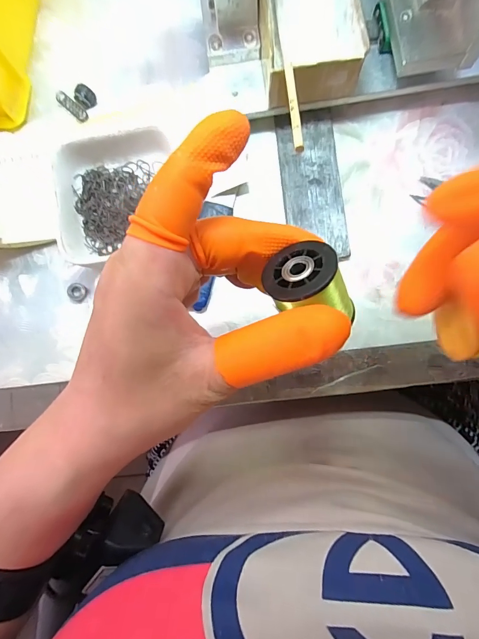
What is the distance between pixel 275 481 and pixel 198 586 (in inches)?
3.36

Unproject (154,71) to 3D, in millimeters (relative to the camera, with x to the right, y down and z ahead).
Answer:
(-61, -178, 257)

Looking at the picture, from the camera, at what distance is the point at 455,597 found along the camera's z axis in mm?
140

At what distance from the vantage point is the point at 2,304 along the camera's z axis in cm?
25.1

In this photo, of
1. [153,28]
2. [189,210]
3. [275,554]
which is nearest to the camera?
[189,210]

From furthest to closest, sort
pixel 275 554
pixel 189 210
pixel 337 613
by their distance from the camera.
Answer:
1. pixel 275 554
2. pixel 337 613
3. pixel 189 210

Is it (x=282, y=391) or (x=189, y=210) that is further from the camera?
(x=282, y=391)

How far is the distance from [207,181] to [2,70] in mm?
226

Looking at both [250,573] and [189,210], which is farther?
[250,573]

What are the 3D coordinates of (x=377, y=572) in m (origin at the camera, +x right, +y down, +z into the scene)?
(0.058, 0.106, 0.150)

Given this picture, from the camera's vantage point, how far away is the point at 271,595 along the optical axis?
0.14 meters

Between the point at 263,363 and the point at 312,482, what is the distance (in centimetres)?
13.5

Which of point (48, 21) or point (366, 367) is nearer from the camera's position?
point (366, 367)

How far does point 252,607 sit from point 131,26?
358 millimetres

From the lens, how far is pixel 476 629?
0.423ft

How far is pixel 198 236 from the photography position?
129mm

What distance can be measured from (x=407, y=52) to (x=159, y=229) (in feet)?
0.64

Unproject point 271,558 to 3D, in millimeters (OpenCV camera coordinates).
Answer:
(14, 106, 159)

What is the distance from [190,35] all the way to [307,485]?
1.035ft

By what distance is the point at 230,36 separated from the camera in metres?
0.22

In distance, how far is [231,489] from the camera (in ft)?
0.74

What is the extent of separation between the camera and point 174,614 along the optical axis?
0.455ft

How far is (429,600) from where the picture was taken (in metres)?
0.14
